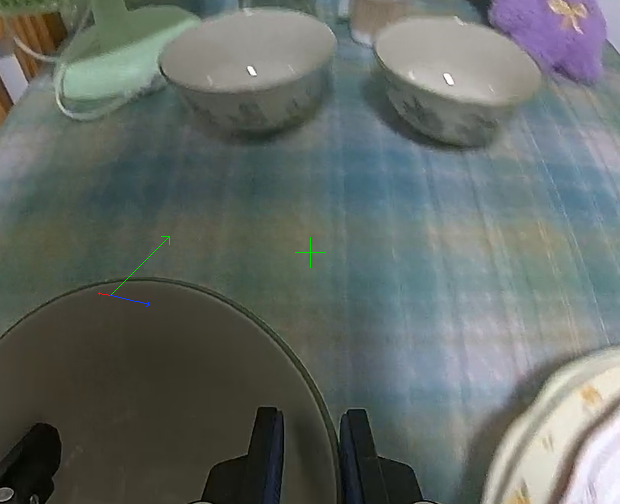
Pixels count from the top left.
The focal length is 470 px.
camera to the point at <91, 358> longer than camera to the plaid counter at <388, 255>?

no

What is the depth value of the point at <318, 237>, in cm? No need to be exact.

around 29 cm

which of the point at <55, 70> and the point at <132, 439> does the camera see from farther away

the point at <55, 70>

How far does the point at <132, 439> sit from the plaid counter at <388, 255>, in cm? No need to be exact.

around 19 cm

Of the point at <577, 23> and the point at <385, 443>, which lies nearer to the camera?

the point at <385, 443>

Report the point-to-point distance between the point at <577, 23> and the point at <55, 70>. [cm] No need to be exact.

around 55 cm

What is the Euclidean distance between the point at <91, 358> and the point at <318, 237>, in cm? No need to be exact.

around 18 cm

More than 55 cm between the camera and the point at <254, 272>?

no

